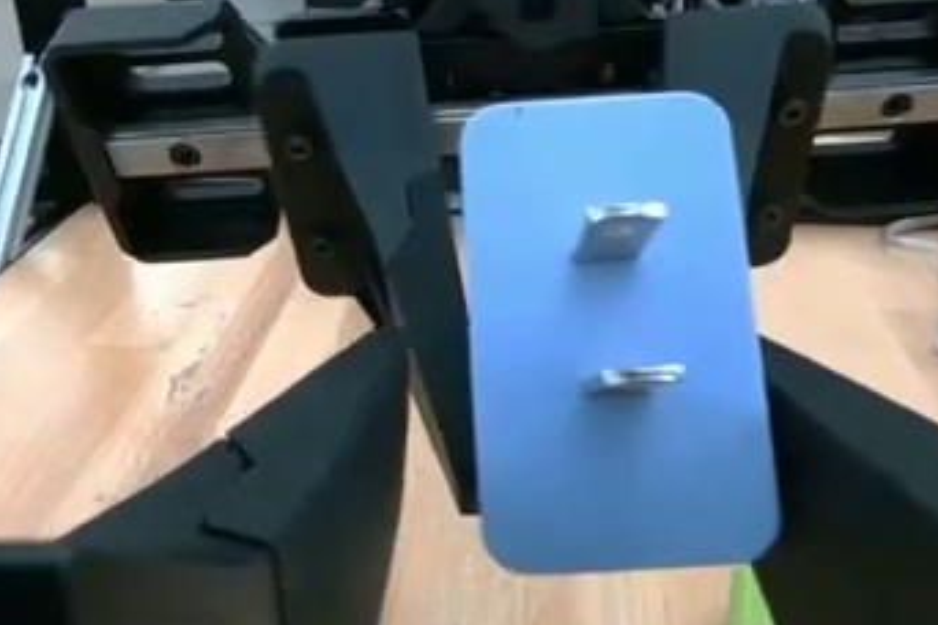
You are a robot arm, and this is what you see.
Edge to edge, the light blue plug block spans 0.027 metres.
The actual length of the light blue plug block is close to 0.045 metres.
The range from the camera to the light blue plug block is 0.083 metres.
